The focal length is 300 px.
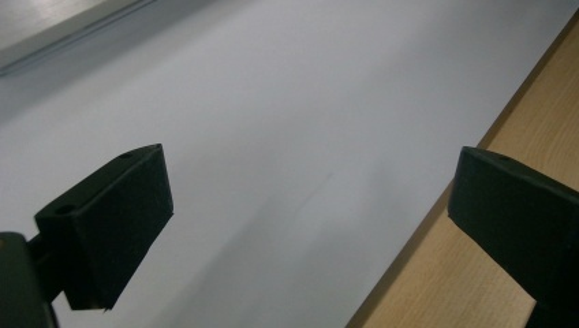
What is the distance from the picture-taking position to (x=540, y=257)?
6.5 cm

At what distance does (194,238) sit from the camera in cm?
13.0

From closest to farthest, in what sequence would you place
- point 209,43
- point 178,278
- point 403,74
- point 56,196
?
point 178,278
point 56,196
point 403,74
point 209,43

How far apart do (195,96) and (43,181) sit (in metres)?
0.090

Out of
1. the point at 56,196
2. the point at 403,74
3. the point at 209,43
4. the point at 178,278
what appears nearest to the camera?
the point at 178,278

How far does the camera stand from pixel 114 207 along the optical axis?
0.068 m

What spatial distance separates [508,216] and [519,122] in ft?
0.470

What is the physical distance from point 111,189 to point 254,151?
0.092 metres

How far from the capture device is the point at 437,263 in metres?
0.137

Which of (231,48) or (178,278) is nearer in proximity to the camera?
(178,278)

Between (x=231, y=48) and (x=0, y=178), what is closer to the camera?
(x=0, y=178)

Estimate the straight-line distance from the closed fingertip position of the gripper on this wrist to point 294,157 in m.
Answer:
0.042

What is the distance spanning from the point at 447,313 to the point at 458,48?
165mm

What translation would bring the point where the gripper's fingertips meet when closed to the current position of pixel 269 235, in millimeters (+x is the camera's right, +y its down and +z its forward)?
(-19, 29, 19)

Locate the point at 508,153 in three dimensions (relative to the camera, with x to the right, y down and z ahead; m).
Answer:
(0.126, -0.006, 0.169)

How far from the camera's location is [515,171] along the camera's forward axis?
0.237 feet

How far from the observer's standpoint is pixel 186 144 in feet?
0.523

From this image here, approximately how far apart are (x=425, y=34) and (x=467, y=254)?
150 millimetres

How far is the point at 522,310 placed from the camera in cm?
12.7

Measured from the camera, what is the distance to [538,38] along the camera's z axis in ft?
0.658

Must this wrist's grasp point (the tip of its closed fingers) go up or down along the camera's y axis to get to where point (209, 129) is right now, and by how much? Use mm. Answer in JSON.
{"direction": "up", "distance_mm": 21}

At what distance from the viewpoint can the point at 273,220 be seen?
0.440 ft

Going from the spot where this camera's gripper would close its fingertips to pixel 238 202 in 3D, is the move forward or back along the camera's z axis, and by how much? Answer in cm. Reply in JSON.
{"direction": "forward", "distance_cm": 2.8}

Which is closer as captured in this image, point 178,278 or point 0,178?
point 178,278

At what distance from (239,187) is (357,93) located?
9.0 cm

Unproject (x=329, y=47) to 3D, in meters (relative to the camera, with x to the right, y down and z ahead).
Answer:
(0.027, -0.080, 0.201)

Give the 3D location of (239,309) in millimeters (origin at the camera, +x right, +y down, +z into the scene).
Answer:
(-19, 56, 114)
